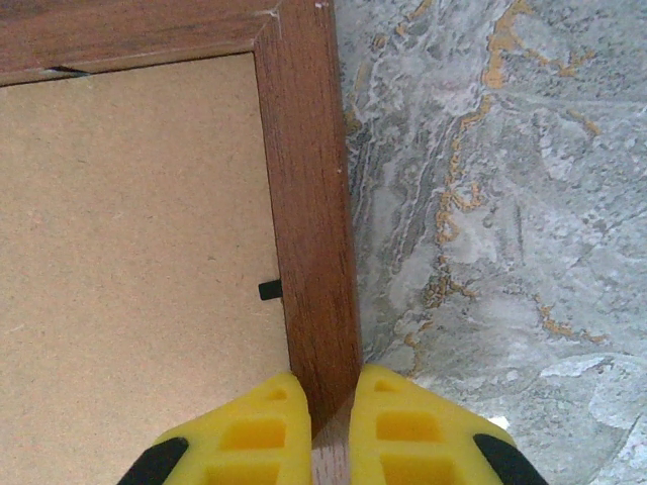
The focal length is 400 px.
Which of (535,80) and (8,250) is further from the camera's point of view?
(8,250)

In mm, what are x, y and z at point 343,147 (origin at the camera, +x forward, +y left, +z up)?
(82, -4, 20)

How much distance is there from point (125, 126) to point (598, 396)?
132 mm

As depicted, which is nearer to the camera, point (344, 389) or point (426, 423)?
point (426, 423)

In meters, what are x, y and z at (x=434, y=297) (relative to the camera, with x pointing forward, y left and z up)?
(0.096, -0.027, -0.013)

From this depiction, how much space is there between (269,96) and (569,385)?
99mm

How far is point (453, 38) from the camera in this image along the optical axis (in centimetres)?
8.4

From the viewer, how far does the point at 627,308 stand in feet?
0.299

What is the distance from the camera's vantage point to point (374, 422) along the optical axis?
6.7cm

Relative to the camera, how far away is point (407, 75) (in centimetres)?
8.7

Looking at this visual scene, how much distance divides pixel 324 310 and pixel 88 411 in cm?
8.0

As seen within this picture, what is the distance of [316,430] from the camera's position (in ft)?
0.323

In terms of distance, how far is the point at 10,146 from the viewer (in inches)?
3.86

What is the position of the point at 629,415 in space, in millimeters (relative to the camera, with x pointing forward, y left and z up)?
(96, -75, -43)

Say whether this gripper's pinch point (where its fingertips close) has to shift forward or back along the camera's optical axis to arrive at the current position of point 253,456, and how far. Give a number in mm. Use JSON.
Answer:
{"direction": "back", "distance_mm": 35}

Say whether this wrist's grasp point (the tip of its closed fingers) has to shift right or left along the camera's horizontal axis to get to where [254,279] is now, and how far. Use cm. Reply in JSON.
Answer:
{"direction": "left", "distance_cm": 1.9}

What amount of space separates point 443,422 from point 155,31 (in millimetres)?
96

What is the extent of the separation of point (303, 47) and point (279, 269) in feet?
0.155

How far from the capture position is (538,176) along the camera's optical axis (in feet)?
0.288

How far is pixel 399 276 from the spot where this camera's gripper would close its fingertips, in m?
0.032

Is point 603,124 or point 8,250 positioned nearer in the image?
point 603,124

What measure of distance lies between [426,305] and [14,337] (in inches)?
4.49

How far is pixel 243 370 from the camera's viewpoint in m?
0.104

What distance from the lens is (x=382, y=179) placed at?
9.2cm

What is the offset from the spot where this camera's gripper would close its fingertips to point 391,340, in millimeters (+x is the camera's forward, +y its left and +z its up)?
(6, -16, 11)
